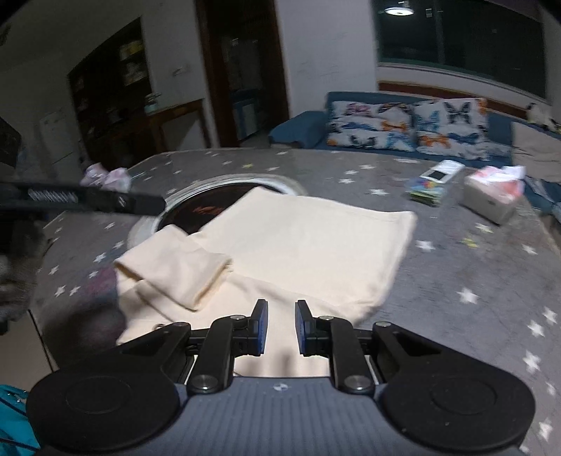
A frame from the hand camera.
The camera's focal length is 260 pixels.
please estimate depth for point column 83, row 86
That's 9.0 ft.
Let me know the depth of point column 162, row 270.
1.0 ft or so.
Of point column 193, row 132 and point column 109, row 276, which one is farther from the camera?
It would be point column 193, row 132.
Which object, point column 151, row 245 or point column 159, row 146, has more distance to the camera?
point column 159, row 146
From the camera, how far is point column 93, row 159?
Point column 93, row 159 sits about 11.0 ft away.
